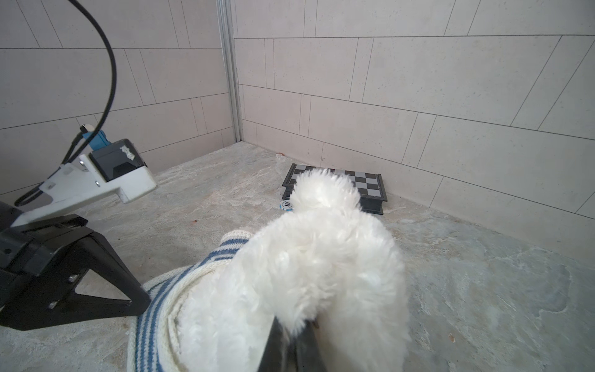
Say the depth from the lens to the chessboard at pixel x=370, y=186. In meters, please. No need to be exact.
roughly 0.52 m
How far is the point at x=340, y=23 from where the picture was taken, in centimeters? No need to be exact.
roughly 51 cm
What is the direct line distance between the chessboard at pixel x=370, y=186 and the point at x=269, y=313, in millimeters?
roughly 484 mm
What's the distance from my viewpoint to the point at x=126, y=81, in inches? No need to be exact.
roughly 23 in
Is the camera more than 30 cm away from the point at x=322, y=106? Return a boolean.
true
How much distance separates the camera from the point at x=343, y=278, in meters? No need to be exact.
roughly 0.09 m
